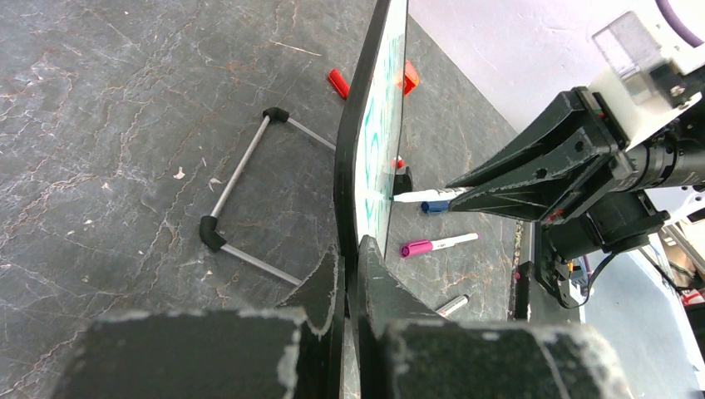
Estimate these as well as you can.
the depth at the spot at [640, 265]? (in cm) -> The spot at [640, 265] sits 82.9cm from the camera.
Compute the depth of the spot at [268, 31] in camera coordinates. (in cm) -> In camera coordinates, the spot at [268, 31] has a depth of 39.8cm.
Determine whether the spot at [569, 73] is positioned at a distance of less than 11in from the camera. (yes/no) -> No
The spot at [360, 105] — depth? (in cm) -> Relative to the camera, the spot at [360, 105] sits at a depth of 11.5cm.
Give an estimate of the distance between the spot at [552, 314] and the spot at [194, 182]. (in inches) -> The distance separating the spot at [552, 314] and the spot at [194, 182] is roughly 18.4in.
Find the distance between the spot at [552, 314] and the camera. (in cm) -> Along the camera's viewing axis, the spot at [552, 314] is 47.9cm out.
